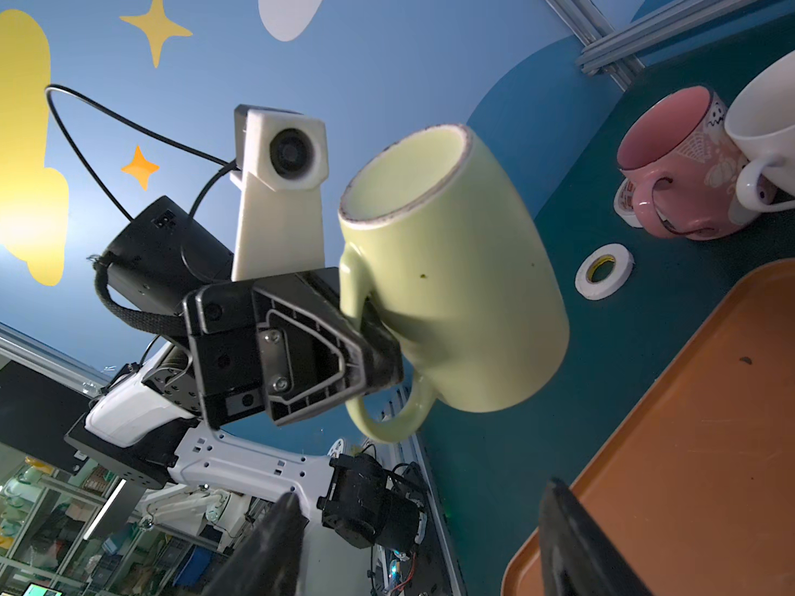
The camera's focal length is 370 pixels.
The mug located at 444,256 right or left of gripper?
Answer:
right
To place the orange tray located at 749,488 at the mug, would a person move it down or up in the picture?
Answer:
up
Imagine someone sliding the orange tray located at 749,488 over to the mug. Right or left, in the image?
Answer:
left
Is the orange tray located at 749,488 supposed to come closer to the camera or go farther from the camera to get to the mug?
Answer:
closer
